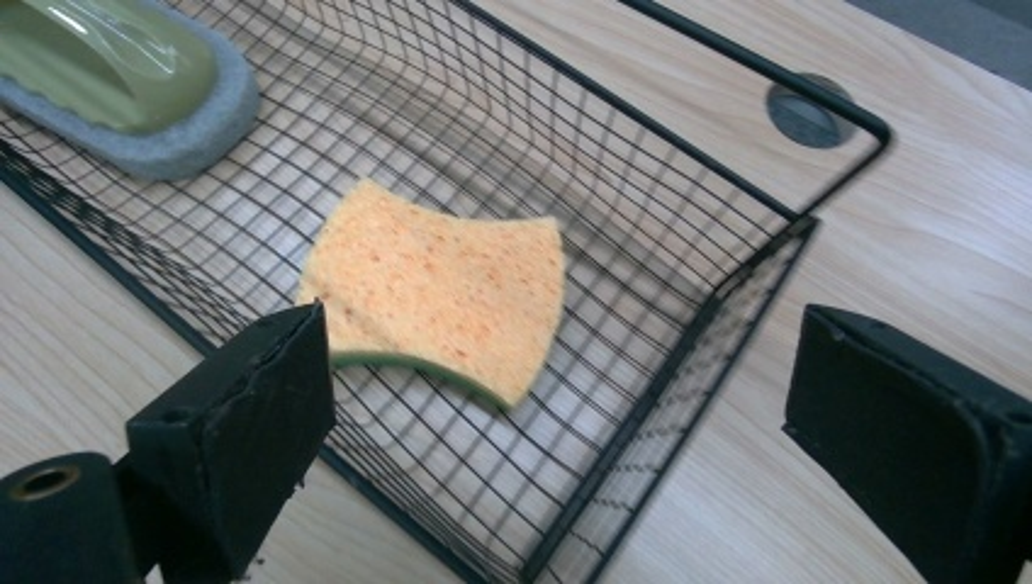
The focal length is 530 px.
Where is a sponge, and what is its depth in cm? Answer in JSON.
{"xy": [444, 285], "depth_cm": 20.2}
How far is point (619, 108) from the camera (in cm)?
17.8
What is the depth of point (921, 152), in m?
0.27
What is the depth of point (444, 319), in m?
0.20
